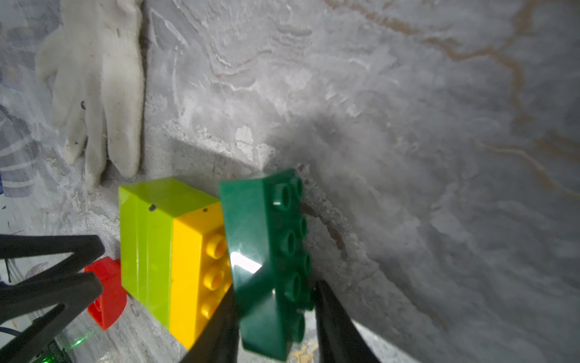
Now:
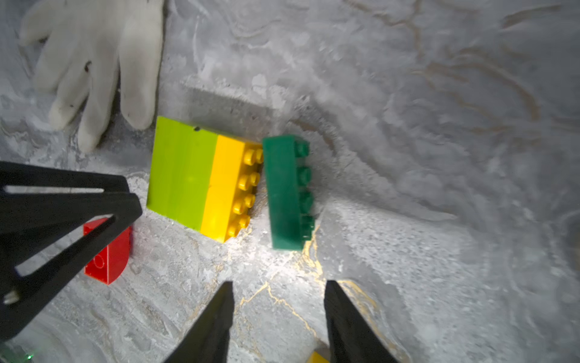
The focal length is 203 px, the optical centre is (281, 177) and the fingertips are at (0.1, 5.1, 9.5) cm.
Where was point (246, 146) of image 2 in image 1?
[207, 235]
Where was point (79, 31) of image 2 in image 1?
[75, 68]
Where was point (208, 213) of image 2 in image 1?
[174, 312]
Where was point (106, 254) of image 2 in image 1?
[100, 302]
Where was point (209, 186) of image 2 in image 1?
[171, 280]
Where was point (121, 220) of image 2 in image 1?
[73, 307]
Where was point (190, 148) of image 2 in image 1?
[148, 229]
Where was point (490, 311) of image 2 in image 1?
out of view
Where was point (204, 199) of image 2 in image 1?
[168, 294]
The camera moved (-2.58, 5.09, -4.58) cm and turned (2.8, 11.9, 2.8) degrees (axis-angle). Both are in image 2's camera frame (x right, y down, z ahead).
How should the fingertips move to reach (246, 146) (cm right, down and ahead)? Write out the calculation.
In image 1: (207, 235)
Lens distortion: small
Without the rotation = (207, 235) rotated by (-2.8, -11.9, -2.8) degrees = (156, 258)
Disparity in y = 258 − 146 = 112 px
Pixels from centre = 258 − 177 = 81 px
Depth = (focal length × move down − pixels from centre × move ahead) / disparity = (203 × 5.09 − 81 × (-4.58)) / 112 = (1033.27 − (-370.98)) / 112 = 1404.25 / 112 = 12.5 cm
Right of the camera = (x − centre x) × depth / focal length = (246 − 281) × 12.5 / 203 = -2.2 cm
Down from the camera = (y − centre y) × depth / focal length = (146 − 177) × 12.5 / 203 = -1.9 cm
Offset = (right, down, depth) − fingertips = (-2.2, -1.9, 12.5) − (0.1, 5.1, 9.5) = (-2.3, -7.0, 3.0) cm
Between the fingers? no
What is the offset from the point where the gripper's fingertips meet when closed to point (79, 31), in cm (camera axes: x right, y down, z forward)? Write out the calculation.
In image 1: (75, 68)
Lens distortion: small
Without the rotation = (75, 68) rotated by (-2.8, -11.9, -2.8) degrees = (-34, 64)
Disparity in x = -34 − 79 = -113 px
Pixels from centre = -34 − 281 = -315 px
Depth = (focal length × move right − pixels from centre × move ahead) / disparity = (203 × (-2.58) − (-315) × (-4.58)) / (-113) = (-523.74 − 1442.7) / (-113) = -1966.44 / (-113) = 17.4 cm
Right of the camera ≈ -17.4 cm
Down from the camera ≈ -11.7 cm
Offset = (right, down, depth) − fingertips = (-17.4, -11.7, 17.4) − (0.1, 5.1, 9.5) = (-17.5, -16.8, 7.9) cm
Between the fingers? no
